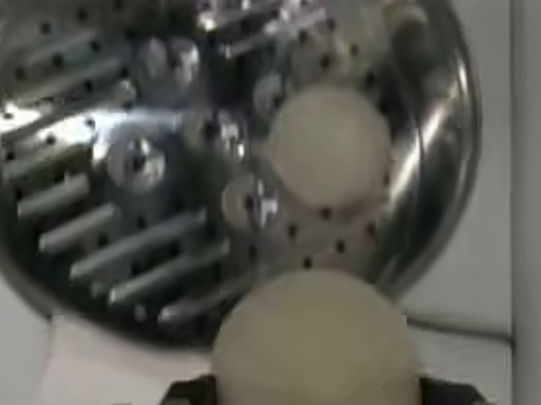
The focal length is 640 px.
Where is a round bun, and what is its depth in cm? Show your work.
Pixel: (327, 143)
Endpoints: (298, 94), (364, 199)
Span in the image = sqrt((364 - 298)^2 + (199 - 94)^2) = 124 px
Actual span: about 7.5 cm
Depth = focal length * actual span / span in the image = 640 * 7.5 / 124 = 38.7 cm
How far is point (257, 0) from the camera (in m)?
0.43
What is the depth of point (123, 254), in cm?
36.7
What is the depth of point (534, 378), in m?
0.52
